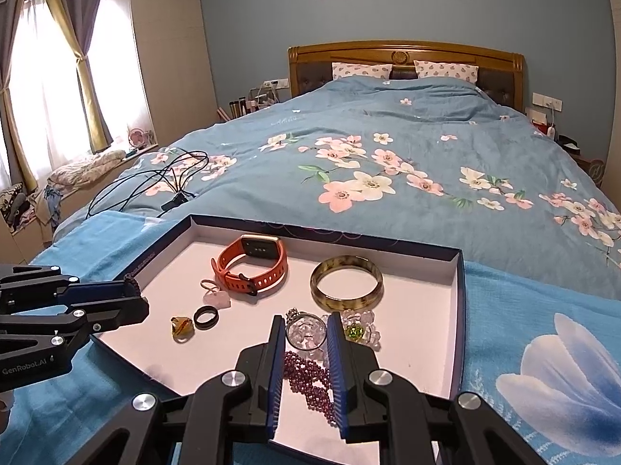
in this photo, which way does the orange watch have to slide to end up at the wooden headboard @ (499, 78): right or left? right
The orange watch stays put; if you carried the blue floral cover @ (367, 138) there, would you move it right or left across the image? left
Quick one: in the image, is the wooden headboard @ (499, 78) down or up from the orange watch? up
To end up at the orange watch, does the blue floral cover @ (367, 138) have to move farther from the camera or closer to it? closer
Is the orange watch over 2.8 centimeters across? Write 1 for yes and 0 for no. 1
Picture-wise, does getting the blue floral cover @ (367, 138) to the orange watch require moving it down or up? down
If the robot picked up the orange watch and carried it to the wooden headboard @ (499, 78), would that object end up farther from the camera or closer to it than where it started? farther
